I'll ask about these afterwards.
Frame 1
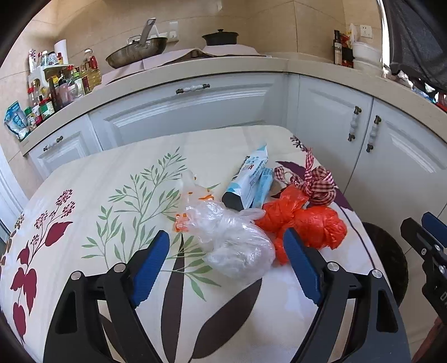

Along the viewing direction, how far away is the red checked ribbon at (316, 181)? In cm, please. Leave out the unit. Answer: 14.1
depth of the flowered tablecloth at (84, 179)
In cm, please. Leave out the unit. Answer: 28.9
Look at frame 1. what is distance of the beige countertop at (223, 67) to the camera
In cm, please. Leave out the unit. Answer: 49.1
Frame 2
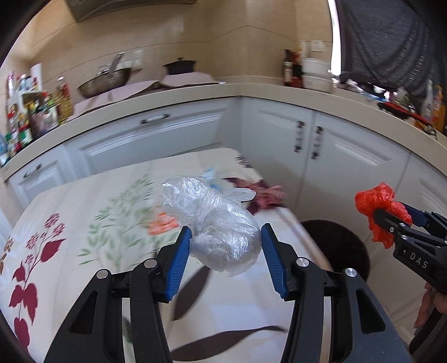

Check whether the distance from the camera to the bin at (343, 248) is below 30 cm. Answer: no
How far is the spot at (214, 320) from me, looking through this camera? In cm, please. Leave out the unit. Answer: 13.6
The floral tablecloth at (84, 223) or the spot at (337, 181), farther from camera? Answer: spot at (337, 181)
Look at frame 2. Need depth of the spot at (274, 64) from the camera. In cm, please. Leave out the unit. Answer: 80.1
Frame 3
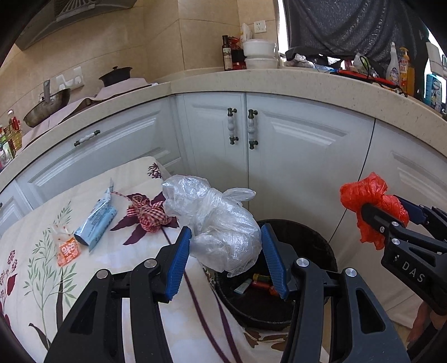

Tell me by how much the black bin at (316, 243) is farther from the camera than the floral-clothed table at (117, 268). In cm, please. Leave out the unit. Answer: 21.2
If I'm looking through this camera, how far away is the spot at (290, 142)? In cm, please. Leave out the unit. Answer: 40.9
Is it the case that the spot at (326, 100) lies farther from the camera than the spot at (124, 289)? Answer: yes
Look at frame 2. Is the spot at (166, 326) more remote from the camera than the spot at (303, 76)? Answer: no
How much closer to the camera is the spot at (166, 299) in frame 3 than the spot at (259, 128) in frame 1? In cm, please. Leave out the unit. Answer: 31.3
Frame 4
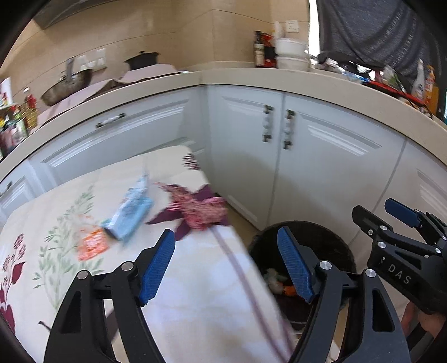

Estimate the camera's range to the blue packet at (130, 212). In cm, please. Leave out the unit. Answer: 21.2
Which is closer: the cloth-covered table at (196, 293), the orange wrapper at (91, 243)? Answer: cloth-covered table
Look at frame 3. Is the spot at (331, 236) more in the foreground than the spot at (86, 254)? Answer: no
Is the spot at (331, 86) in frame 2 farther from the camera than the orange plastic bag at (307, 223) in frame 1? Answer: yes
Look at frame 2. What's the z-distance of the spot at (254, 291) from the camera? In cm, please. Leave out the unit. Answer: 16.3
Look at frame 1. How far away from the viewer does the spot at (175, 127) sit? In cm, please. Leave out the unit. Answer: 59.1
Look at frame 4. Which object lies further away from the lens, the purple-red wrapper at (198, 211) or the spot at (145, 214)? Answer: spot at (145, 214)
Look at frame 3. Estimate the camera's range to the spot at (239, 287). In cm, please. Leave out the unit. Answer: 39.8
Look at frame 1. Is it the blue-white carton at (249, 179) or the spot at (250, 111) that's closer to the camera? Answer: blue-white carton at (249, 179)
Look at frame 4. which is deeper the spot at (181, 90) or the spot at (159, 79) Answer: spot at (181, 90)
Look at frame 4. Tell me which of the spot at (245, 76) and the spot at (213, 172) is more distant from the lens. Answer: spot at (213, 172)
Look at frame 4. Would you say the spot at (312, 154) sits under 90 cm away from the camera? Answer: yes
